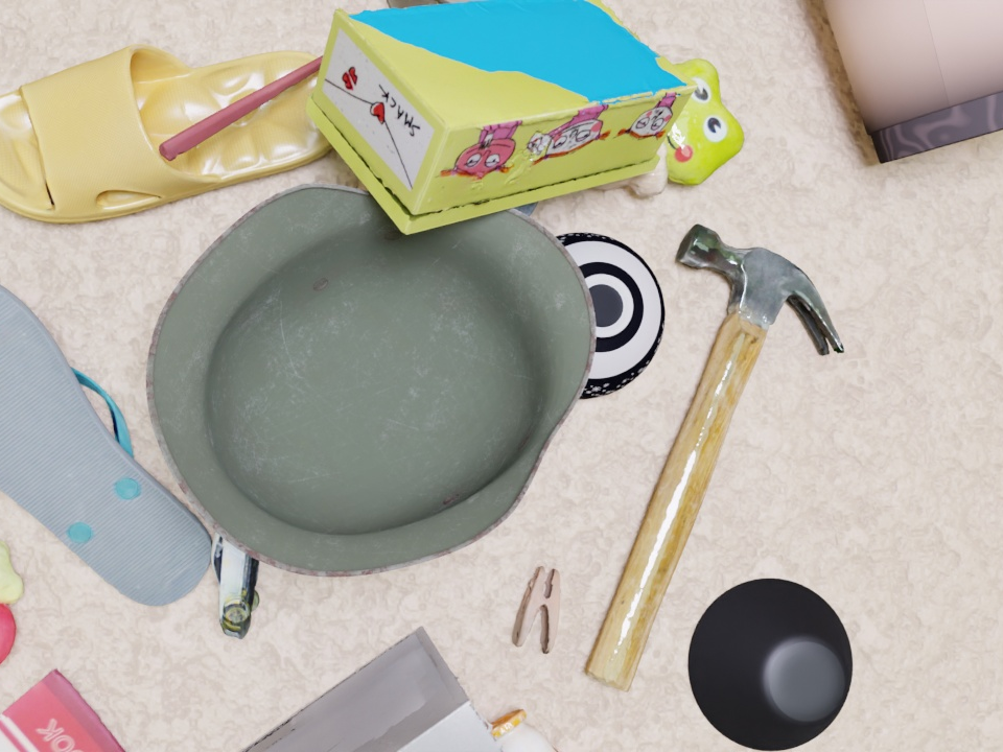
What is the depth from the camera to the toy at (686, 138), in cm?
69.3
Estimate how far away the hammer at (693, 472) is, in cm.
68.8
